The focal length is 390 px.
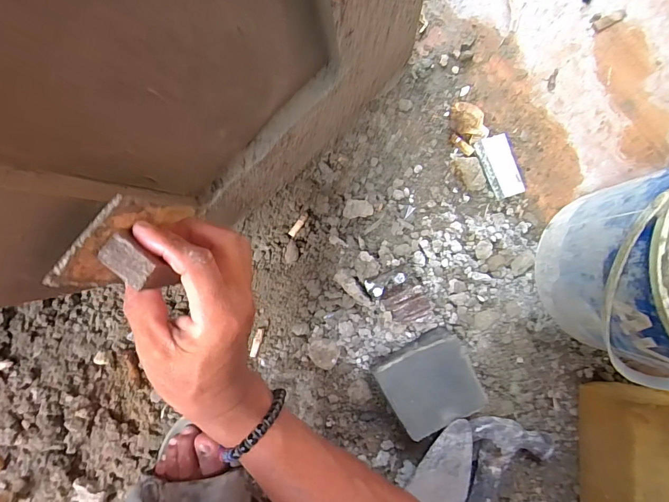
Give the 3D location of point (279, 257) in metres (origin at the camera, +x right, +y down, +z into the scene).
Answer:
(-0.061, 0.007, 0.438)

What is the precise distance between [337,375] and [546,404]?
219mm

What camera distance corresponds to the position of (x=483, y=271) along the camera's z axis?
0.404 m

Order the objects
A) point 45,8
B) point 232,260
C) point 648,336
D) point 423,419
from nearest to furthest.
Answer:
point 45,8 → point 232,260 → point 648,336 → point 423,419

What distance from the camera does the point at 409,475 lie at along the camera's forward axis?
0.372 metres

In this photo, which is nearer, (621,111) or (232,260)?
(232,260)

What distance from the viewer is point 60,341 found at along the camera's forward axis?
0.425 metres

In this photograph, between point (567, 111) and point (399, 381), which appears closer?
point (399, 381)

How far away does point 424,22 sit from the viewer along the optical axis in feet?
1.451

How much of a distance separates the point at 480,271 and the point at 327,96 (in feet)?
0.754

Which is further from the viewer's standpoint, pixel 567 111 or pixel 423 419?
pixel 567 111

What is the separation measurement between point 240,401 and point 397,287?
0.189 metres

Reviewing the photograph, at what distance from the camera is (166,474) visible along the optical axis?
36.5cm

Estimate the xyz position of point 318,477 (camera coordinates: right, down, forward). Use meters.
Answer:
(-0.011, 0.160, 0.277)

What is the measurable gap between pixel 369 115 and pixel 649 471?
431mm

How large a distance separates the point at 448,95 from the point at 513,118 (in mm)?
77

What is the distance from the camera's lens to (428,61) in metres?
0.432

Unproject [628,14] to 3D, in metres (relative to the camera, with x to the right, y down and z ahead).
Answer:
(0.317, -0.255, 0.421)

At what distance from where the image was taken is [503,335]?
16.02 inches

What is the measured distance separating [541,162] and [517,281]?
136 mm

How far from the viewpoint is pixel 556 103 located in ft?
1.421

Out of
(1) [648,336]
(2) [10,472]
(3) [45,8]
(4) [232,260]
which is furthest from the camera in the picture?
(2) [10,472]

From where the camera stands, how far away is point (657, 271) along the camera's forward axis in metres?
0.248
